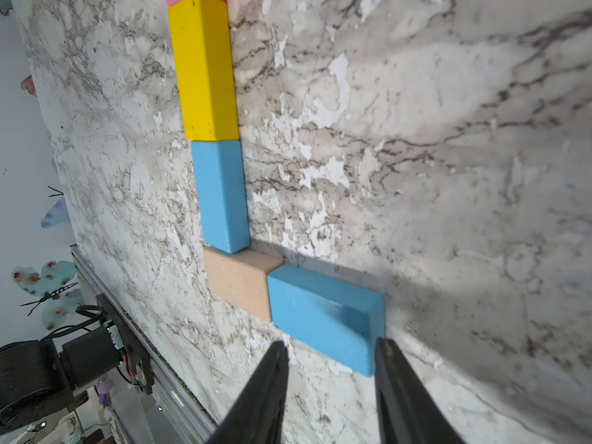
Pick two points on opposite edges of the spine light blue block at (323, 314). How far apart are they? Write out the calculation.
Actual size: about 3.0 cm
Edge pixels: (313, 347), (335, 279)
Size in pixels = sqrt((335 - 313)^2 + (347 - 279)^2) = 71 px
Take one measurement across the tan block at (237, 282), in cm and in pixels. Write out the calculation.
Actual size: about 3.2 cm
Edge pixels: (233, 304), (245, 249)
Size in pixels = sqrt((245 - 233)^2 + (304 - 249)^2) = 56 px
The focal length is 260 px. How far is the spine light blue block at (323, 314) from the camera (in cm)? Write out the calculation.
Depth = focal length * actual size / size in pixels = 260 * 3.0 / 71 = 11.0 cm
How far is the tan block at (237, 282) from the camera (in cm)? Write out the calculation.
Depth = focal length * actual size / size in pixels = 260 * 3.2 / 56 = 14.9 cm
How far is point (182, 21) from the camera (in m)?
0.12
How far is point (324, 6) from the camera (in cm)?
9.7
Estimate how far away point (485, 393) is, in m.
0.09
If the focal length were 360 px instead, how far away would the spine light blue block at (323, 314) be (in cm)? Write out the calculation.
Depth = focal length * actual size / size in pixels = 360 * 3.0 / 71 = 15.2 cm
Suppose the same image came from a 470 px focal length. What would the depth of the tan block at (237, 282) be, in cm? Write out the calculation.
Depth = focal length * actual size / size in pixels = 470 * 3.2 / 56 = 26.9 cm
